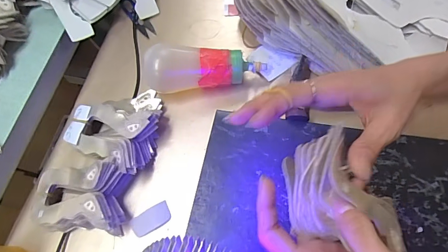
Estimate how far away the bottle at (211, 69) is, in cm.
43.9
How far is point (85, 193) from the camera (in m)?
0.358
